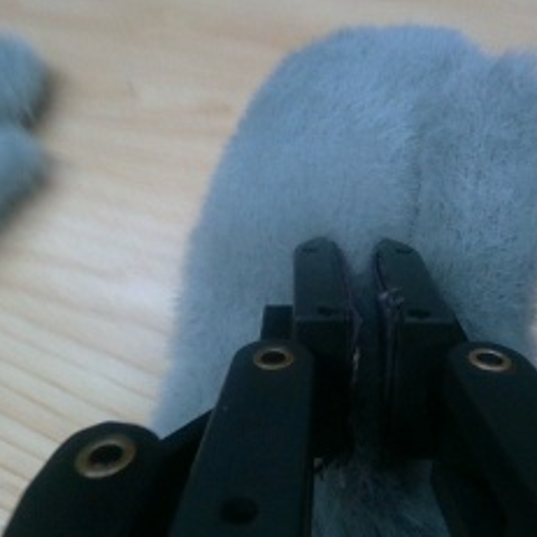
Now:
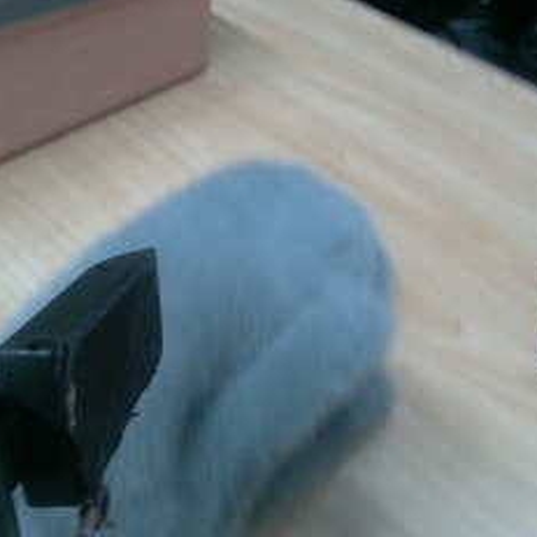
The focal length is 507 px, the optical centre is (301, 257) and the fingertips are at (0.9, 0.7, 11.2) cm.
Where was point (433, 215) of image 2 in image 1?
[108, 13]
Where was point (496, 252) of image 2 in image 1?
[174, 22]
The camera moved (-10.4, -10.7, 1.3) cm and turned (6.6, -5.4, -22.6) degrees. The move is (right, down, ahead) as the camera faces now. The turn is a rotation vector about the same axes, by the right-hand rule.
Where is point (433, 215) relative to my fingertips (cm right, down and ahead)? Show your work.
Same point in image 1: (108, 13)
Lens distortion: small
Without the rotation = (108, 13) rotated by (-6.6, 5.4, 22.6) degrees = (257, 43)
Parallax in x = 257 - 433 = -176 px
Pixels from centre = 257 - 301 = -44 px
Depth = (focal length * move right - pixels from centre * move ahead) / parallax = (507 * (-10.4) - (-44) * 1.3) / (-176) = (-5272.8 - (-57.2)) / (-176) = -5215.6 / (-176) = 29.6 cm
Right of the camera = (x - centre x) * depth / focal length = (433 - 301) * 29.6 / 507 = 7.7 cm
Down from the camera = (y - centre y) * depth / focal length = (215 - 257) * 29.6 / 507 = -2.5 cm
From the fingertips = (right, down, depth) - fingertips = (7.7, -2.5, 29.6) - (0.9, 0.7, 11.2) = (6.8, -3.2, 18.4) cm
Between the fingers? no
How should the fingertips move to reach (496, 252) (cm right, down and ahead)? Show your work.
Same point in image 1: (174, 22)
Lens distortion: small
Without the rotation = (174, 22) rotated by (-6.6, 5.4, 22.6) degrees = (310, 71)
Parallax in x = 310 - 496 = -186 px
Pixels from centre = 310 - 301 = 9 px
Depth = (focal length * move right - pixels from centre * move ahead) / parallax = (507 * (-10.4) - 9 * 1.3) / (-186) = (-5272.8 - 11.7) / (-186) = -5284.5 / (-186) = 28.4 cm
Right of the camera = (x - centre x) * depth / focal length = (496 - 301) * 28.4 / 507 = 10.9 cm
Down from the camera = (y - centre y) * depth / focal length = (252 - 257) * 28.4 / 507 = -0.3 cm
From the fingertips = (right, down, depth) - fingertips = (10.9, -0.3, 28.4) - (0.9, 0.7, 11.2) = (10.0, -1.0, 17.2) cm
Between the fingers? no
